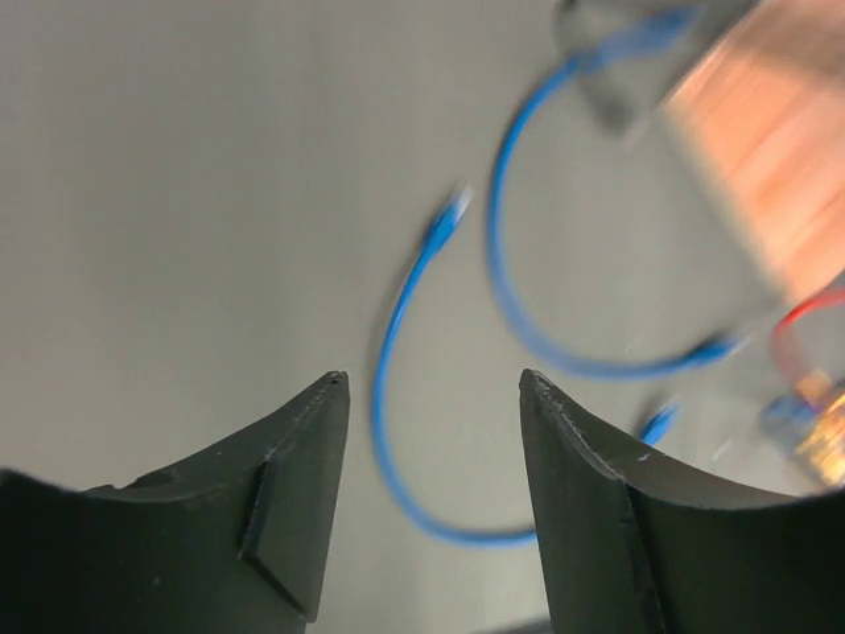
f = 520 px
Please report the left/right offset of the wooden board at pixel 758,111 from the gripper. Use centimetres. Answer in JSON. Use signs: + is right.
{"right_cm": 23.5}

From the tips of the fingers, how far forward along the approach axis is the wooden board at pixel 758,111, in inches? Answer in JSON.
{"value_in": 10.7}

